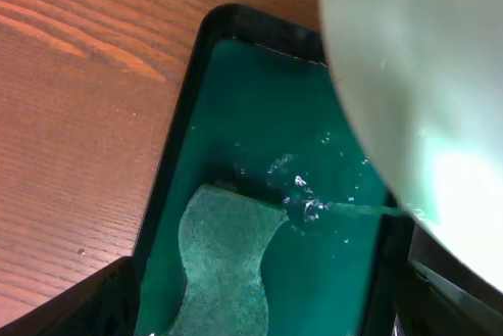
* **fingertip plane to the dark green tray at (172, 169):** 14.8 cm.
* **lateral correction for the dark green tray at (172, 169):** Left.
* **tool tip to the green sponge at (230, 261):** 14.3 cm.
